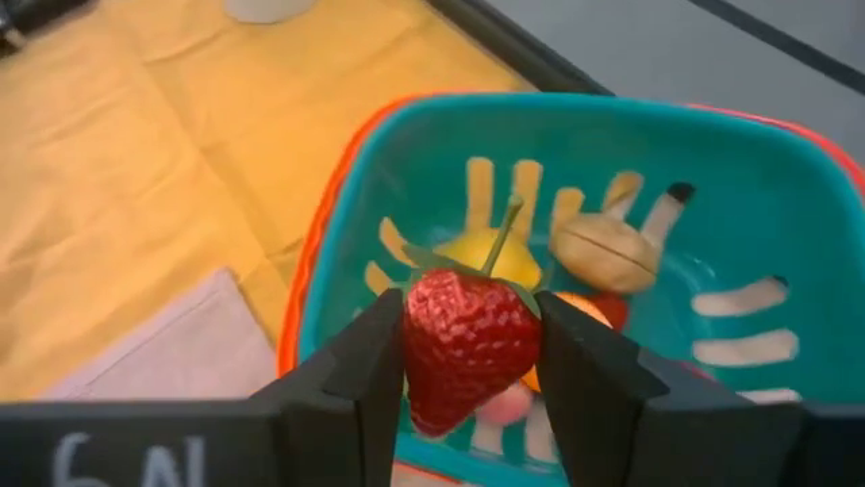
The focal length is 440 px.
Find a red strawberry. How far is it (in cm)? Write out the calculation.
Position in the image: (469, 322)
Edge pixels: (412, 288), (494, 396)
Size in pixels = sqrt((494 - 412)**2 + (396 - 288)**2) = 136 px
Actual size ~ 2.9 cm
Distance = focal length * actual size / size in pixels = 440 * 2.9 / 136 = 9.4 cm
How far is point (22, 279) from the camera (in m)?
0.311
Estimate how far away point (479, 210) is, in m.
0.271
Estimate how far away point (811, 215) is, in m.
0.184
